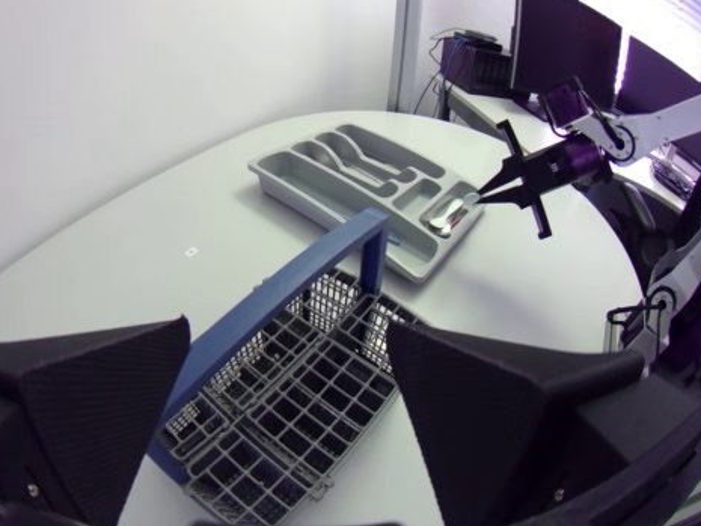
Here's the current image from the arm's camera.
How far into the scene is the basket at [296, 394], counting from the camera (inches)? Roughly 9.2 inches.
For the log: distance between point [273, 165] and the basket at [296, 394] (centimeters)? It's about 47.2 centimeters.
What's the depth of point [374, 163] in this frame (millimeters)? 655 millimeters, roughly.
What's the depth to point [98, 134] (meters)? Its depth is about 0.473 meters.
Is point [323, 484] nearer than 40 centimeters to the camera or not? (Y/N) Y.
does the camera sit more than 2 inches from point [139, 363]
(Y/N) Y.
